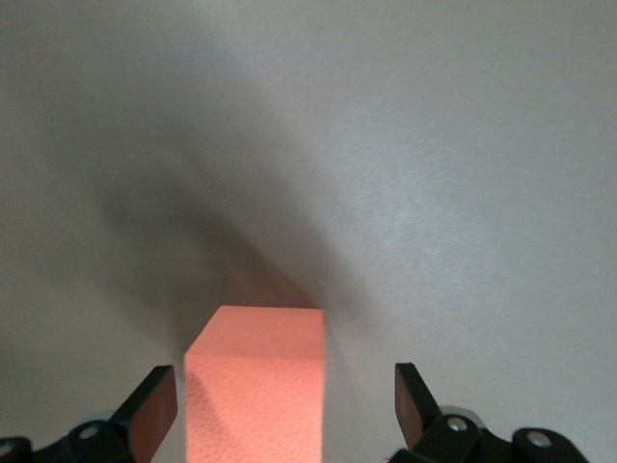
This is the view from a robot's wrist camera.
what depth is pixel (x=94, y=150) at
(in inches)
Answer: 7.9in, roughly.
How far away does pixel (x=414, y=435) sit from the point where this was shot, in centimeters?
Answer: Roughly 12.1cm from the viewpoint.
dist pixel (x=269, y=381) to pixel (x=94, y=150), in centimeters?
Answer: About 15.2cm, straight-line.
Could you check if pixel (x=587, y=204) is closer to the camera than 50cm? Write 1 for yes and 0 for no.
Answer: 1
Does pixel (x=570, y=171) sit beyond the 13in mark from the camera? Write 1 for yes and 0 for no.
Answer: 0
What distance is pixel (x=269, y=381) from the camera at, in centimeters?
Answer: Maybe 15.3cm.
